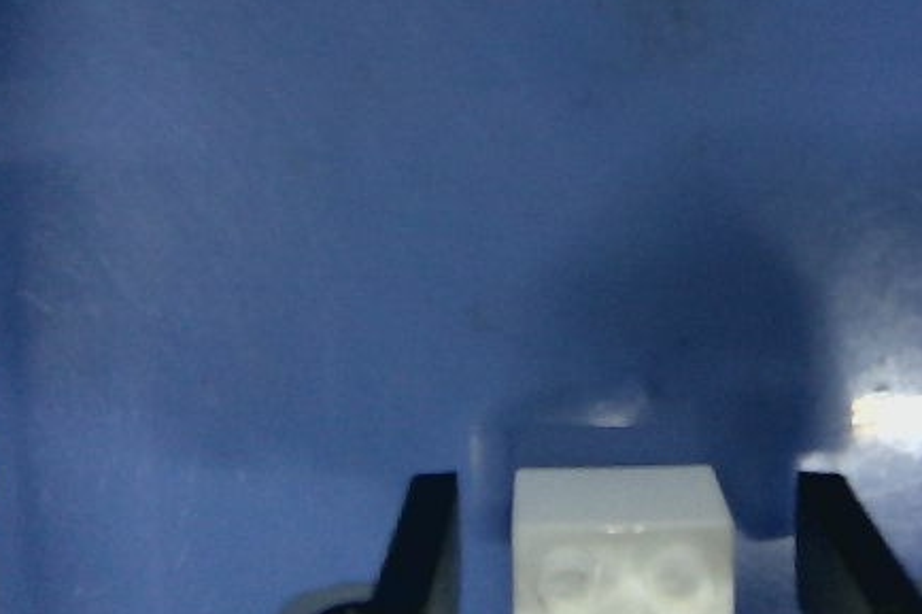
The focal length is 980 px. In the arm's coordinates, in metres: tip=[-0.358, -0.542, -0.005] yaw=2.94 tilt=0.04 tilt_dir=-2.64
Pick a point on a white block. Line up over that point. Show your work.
White block: pixel (623, 551)
Where the gripper would land: (636, 516)
Gap right in the image ≈ -0.004 m
Gap up in the image ≈ 0.002 m
Image right, in the arm's axes = (cos(yaw), sin(yaw)) = (cos(2.94), sin(2.94)) = (-0.980, 0.200)
Image up, in the arm's axes = (-sin(yaw), cos(yaw)) = (-0.200, -0.980)
Move = gap right · image right + gap up · image up = -0.004 · (-0.980, 0.200) + 0.002 · (-0.200, -0.980) = (0.004, -0.003) m
Target = tip + move = (-0.358, -0.542) + (0.004, -0.003) = (-0.354, -0.545) m
Length of the move = √(0.004² + (-0.003)²) = 0.005 m
Lined up to begin with (within 0.02 m)? 0.005 < 0.02, so yes
